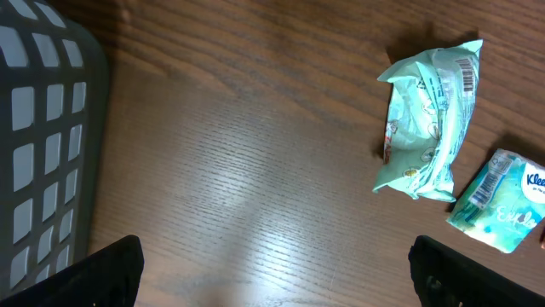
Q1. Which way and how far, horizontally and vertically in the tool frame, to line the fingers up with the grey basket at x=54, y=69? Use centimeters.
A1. left 12.7, up 4.6

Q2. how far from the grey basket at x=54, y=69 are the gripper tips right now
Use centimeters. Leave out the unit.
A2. 16.5

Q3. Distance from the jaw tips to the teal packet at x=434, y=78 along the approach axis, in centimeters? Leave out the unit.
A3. 11.5

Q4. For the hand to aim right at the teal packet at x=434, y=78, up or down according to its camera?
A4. up

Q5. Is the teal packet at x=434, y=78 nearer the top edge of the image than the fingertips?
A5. yes

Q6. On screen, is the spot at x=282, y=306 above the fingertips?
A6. no

